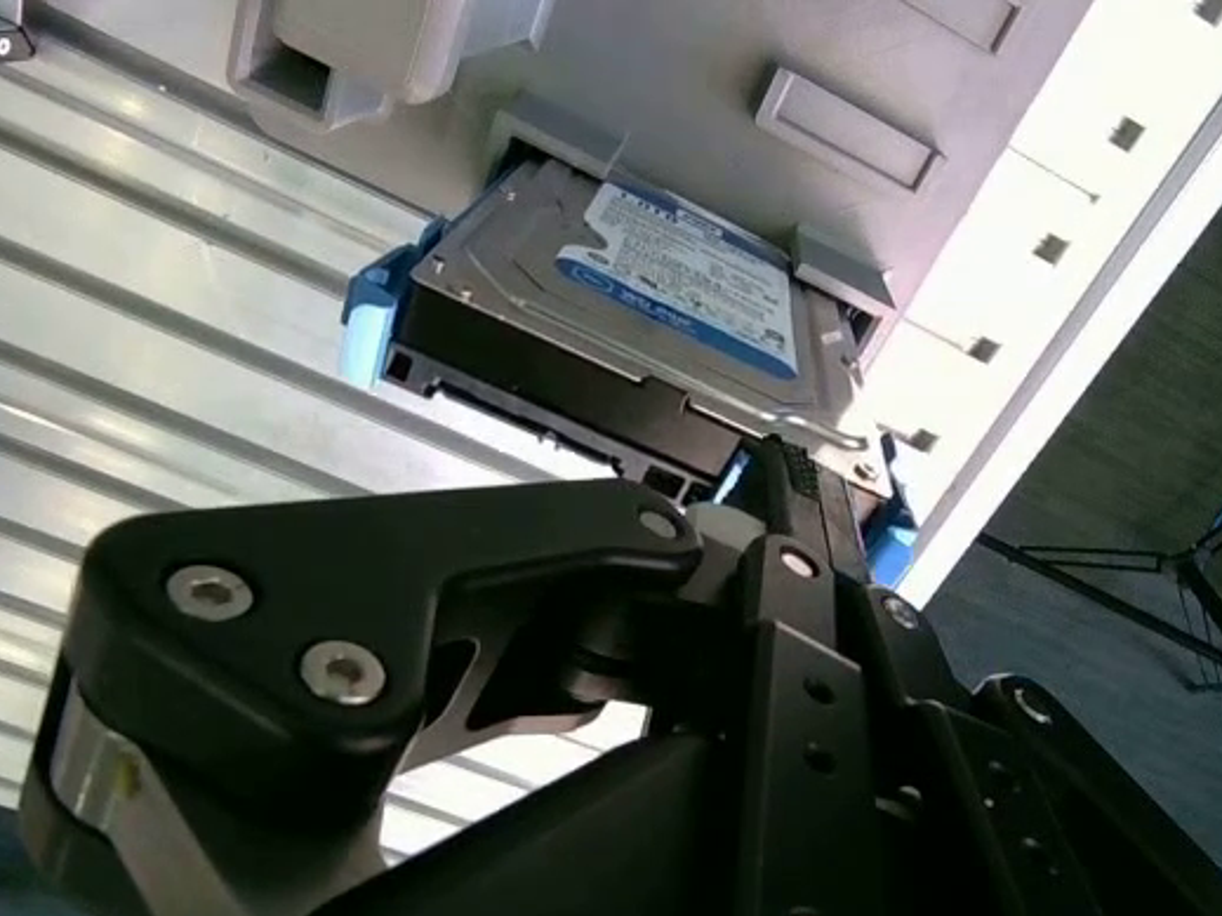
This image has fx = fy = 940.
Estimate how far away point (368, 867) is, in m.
0.07
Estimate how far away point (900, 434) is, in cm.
35.1
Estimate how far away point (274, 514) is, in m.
0.09
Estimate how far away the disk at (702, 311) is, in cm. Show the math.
Physical size ≈ 9.7 cm
Edge pixels: (471, 207), (860, 383)
Apparent size = √((860 - 471)² + (383 - 207)²) = 427 px
Distance = focal length · physical size / apparent size = 940 · 9.7 / 427 = 21.4 cm
